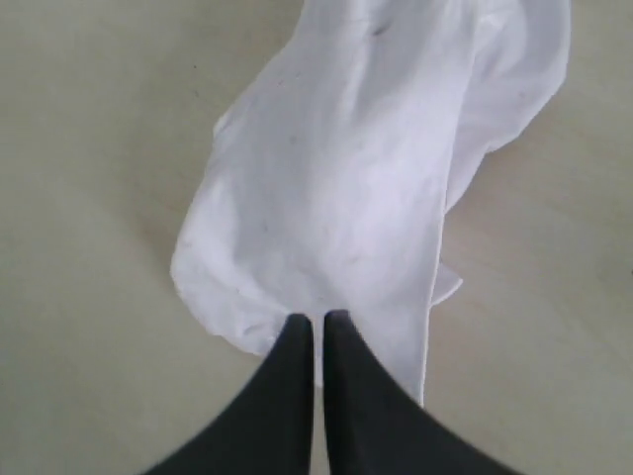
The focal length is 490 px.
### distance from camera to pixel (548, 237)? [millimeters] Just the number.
256

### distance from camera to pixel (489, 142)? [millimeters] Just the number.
260

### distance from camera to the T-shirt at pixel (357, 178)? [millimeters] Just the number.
208

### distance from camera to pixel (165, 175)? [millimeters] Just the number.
375

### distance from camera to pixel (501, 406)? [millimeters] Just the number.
243

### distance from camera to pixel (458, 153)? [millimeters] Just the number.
263

